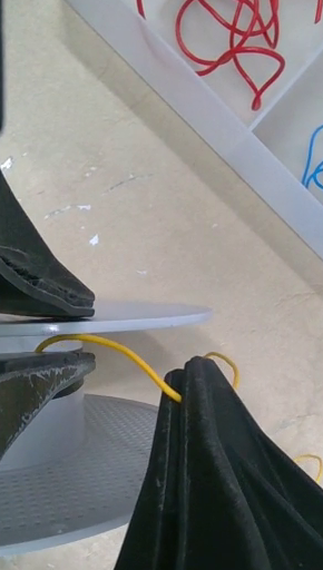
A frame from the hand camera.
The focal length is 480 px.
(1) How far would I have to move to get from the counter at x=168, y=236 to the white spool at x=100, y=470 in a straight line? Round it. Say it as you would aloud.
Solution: Nineteen centimetres
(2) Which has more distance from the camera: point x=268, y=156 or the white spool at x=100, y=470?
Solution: Point x=268, y=156
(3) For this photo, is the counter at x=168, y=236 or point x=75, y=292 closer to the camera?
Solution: Point x=75, y=292
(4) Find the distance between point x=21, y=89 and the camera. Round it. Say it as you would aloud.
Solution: Thirty-two centimetres
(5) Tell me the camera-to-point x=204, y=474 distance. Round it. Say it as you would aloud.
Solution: Ten centimetres
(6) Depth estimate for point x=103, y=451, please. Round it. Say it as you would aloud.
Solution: Eighteen centimetres
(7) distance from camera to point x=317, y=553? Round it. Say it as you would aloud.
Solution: Ten centimetres
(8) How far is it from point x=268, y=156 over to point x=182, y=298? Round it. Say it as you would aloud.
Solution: Eleven centimetres
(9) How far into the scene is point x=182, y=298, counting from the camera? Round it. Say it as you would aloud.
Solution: Thirty-three centimetres
